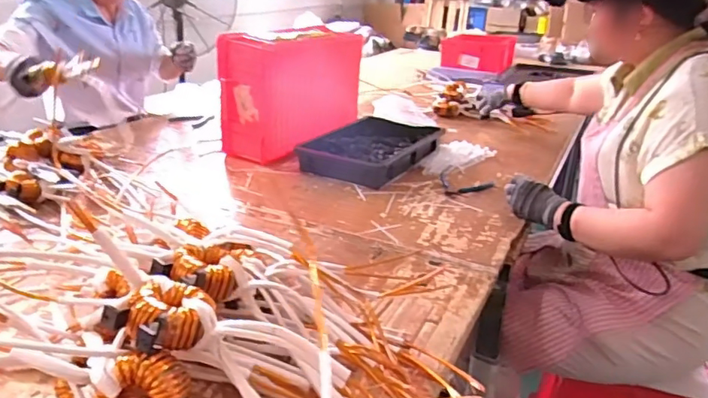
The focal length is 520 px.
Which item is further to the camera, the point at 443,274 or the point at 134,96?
the point at 134,96

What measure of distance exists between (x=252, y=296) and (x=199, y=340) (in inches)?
4.50

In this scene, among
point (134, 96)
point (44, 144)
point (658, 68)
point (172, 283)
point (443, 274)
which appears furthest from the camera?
point (134, 96)

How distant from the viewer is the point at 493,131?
1543 mm

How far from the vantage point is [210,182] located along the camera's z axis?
1.148 m

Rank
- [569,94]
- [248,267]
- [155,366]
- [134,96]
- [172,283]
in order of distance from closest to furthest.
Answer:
[155,366] < [172,283] < [248,267] < [569,94] < [134,96]

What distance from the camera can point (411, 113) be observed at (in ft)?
4.592

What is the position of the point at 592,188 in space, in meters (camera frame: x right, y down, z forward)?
(0.464, -0.021, 1.016)

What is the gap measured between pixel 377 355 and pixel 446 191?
57.7 centimetres

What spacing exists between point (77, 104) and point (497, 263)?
1.230 metres

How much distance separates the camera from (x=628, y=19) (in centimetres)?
89.7

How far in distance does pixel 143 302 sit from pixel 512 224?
708mm

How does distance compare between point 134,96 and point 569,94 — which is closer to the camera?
point 569,94

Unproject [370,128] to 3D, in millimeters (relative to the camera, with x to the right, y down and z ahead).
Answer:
(45, -190, 1399)

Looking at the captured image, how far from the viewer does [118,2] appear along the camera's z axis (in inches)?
57.66

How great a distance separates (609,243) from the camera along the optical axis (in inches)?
35.28

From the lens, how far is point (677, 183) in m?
0.813

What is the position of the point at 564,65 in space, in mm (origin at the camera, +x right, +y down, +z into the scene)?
(1038, -657, 2572)

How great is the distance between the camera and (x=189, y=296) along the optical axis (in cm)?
50.6

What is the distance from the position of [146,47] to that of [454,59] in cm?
129.2

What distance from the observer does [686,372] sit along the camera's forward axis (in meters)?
0.978

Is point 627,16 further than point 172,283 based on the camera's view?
Yes

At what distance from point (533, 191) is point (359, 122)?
557 millimetres
